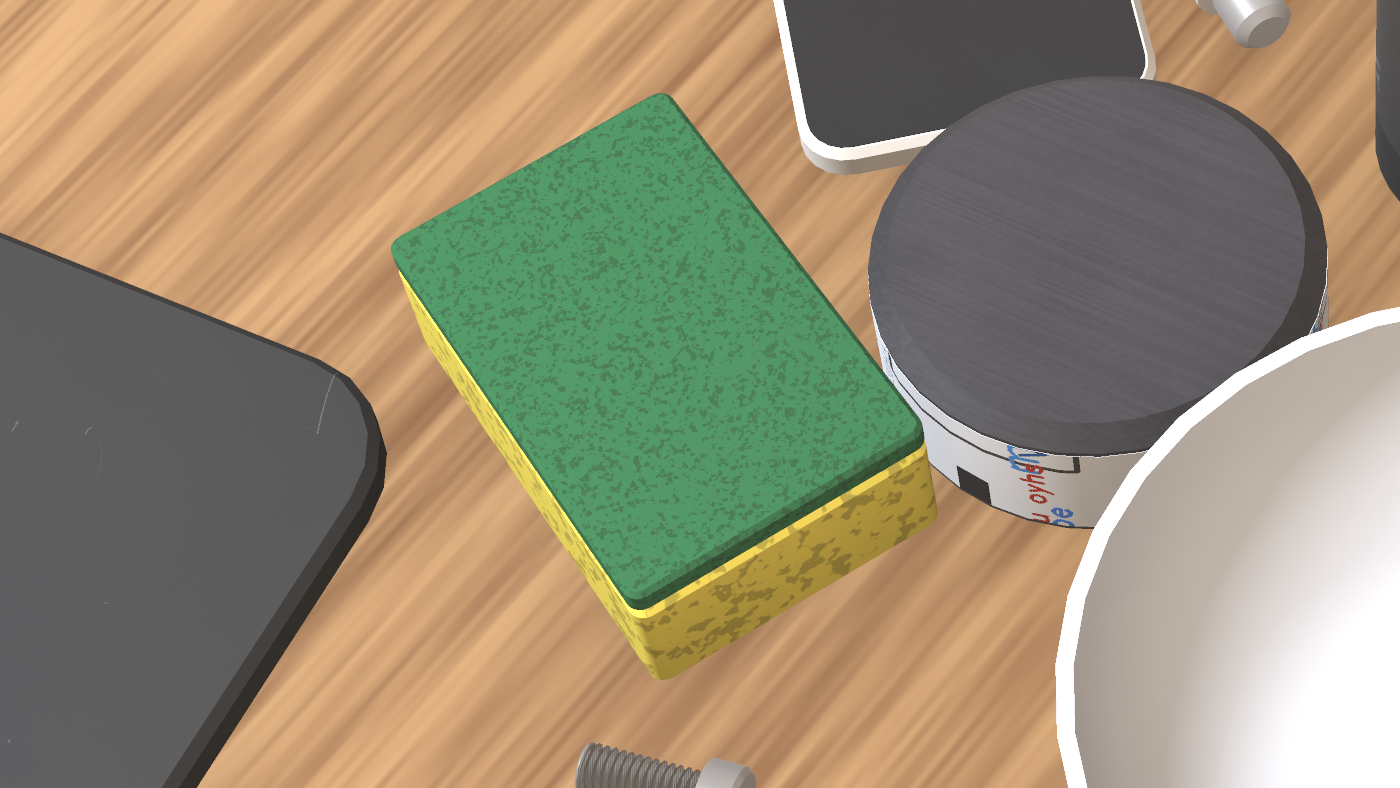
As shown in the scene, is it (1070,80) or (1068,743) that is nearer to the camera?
(1068,743)

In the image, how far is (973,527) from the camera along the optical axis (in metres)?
0.681

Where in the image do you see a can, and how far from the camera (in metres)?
(1086,282), 0.665 metres

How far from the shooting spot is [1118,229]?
2.198 feet

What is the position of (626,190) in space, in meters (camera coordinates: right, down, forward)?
(-0.014, -0.039, 0.693)

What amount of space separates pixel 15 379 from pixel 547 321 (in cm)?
11.5

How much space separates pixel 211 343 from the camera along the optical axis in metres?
0.718

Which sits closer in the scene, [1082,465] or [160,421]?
[1082,465]

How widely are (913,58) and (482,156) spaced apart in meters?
0.091

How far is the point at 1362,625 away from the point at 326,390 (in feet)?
0.672

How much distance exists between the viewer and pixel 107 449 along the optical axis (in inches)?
27.85

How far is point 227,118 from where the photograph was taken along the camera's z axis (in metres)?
0.761

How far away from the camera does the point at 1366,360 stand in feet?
2.080

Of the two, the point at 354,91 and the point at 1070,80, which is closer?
the point at 1070,80

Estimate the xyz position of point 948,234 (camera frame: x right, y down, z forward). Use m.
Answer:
(0.046, -0.030, 0.675)

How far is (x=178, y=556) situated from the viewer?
69.2 centimetres

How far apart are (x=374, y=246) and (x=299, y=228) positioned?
17mm

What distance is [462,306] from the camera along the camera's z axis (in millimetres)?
684
